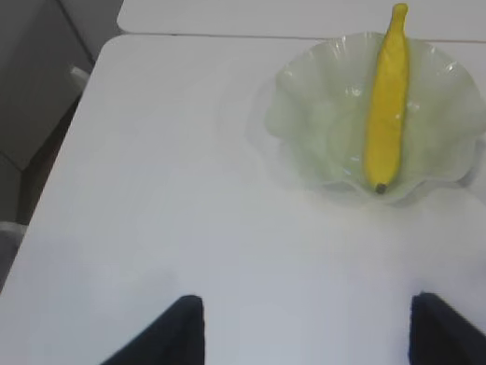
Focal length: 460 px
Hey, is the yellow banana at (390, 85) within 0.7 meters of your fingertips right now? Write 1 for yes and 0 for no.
1

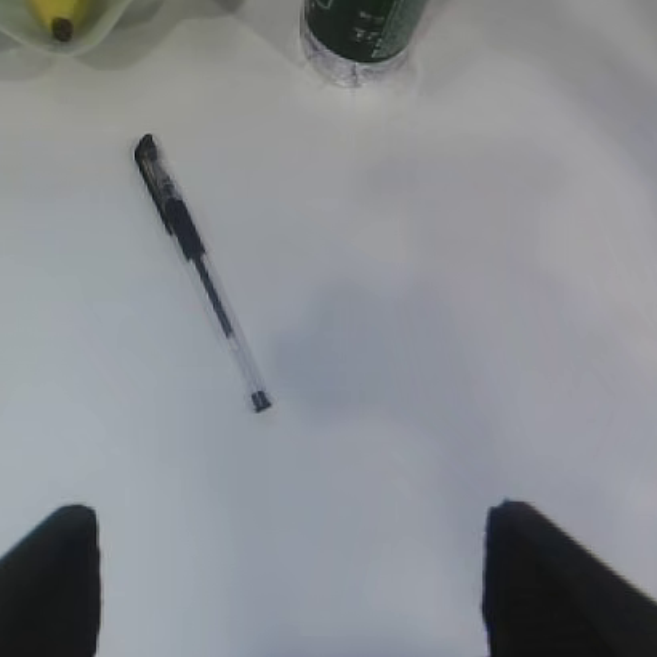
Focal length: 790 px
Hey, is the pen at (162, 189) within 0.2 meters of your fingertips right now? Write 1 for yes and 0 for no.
0

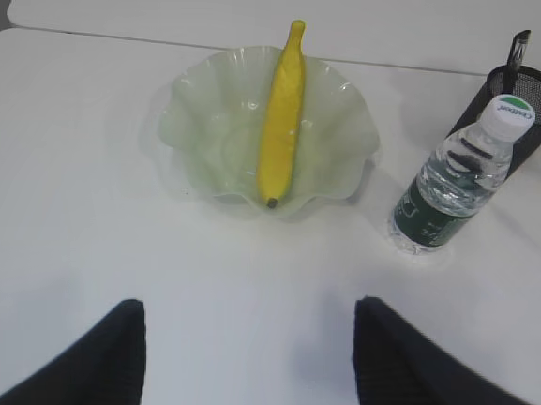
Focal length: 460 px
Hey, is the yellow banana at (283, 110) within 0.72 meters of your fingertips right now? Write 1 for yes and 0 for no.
1

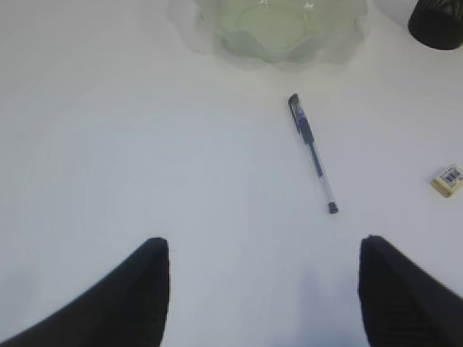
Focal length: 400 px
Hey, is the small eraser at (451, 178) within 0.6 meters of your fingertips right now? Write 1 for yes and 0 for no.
1

